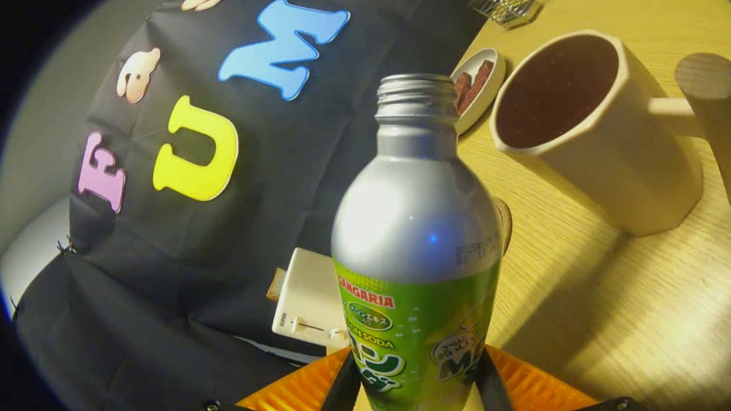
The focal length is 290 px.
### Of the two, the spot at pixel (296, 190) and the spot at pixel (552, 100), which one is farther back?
The spot at pixel (296, 190)

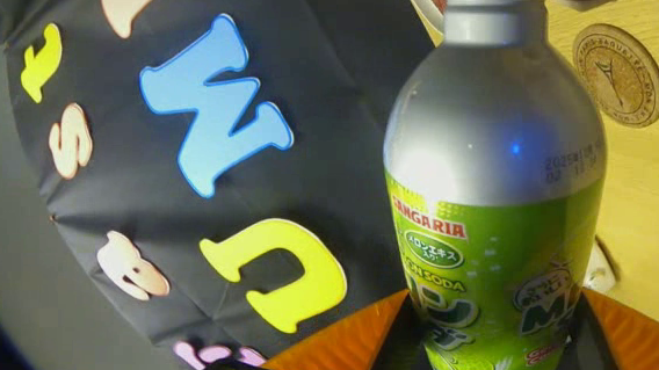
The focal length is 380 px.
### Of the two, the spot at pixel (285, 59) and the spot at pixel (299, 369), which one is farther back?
The spot at pixel (285, 59)

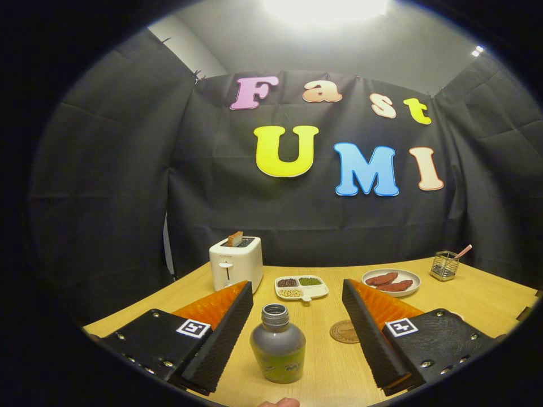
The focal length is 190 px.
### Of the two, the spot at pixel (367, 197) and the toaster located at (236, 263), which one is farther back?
The spot at pixel (367, 197)

